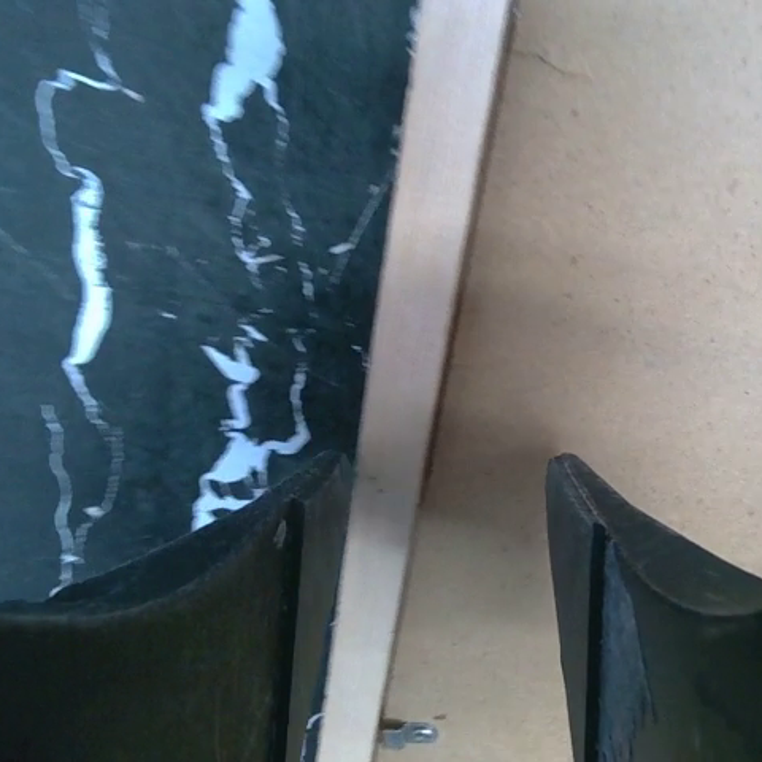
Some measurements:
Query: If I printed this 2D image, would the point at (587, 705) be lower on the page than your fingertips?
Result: yes
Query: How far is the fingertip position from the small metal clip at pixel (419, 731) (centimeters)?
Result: approx 9.2 centimeters
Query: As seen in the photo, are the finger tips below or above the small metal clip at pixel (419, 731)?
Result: above
